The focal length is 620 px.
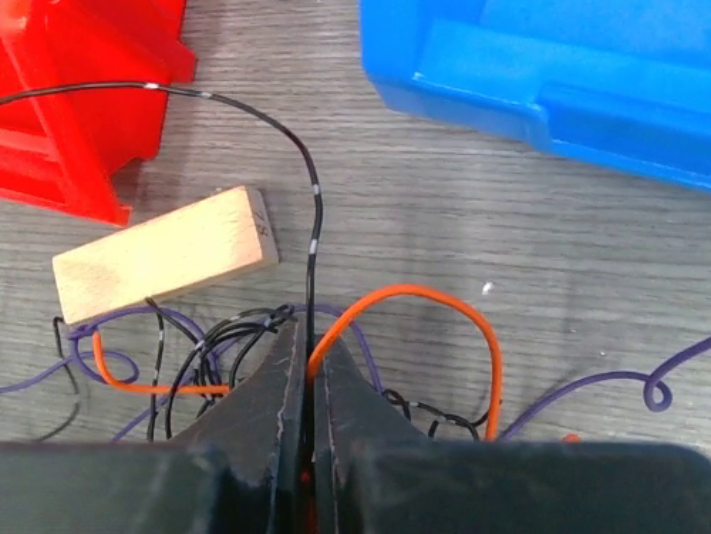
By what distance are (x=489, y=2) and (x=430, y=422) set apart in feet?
0.412

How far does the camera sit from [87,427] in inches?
8.33

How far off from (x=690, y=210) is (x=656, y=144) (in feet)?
0.143

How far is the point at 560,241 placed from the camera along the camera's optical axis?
178mm

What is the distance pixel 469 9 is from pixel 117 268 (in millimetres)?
132

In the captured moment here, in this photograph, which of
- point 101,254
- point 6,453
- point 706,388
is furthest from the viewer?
point 101,254

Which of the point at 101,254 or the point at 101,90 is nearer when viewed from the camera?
the point at 101,90

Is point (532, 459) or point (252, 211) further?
point (252, 211)

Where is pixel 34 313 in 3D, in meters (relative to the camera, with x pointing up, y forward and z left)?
(-0.017, 0.220, 0.119)

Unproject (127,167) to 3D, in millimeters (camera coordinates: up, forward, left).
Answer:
(35, 214, 81)

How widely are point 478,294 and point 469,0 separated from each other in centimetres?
8.1

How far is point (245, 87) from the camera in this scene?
205mm

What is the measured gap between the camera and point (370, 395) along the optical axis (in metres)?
0.100

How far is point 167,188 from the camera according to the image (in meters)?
0.210

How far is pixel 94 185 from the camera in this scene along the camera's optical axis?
17.1 centimetres

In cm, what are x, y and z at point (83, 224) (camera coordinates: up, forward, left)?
(1.5, 21.7, 9.9)

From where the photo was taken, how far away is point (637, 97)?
0.123 m

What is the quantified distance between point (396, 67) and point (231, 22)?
0.098 m

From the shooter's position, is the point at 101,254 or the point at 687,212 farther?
the point at 101,254

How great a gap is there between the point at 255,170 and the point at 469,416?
0.103m

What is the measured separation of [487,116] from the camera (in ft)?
0.470

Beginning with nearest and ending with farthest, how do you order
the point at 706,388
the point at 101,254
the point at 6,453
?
the point at 6,453 < the point at 706,388 < the point at 101,254

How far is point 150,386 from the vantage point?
20.4 centimetres
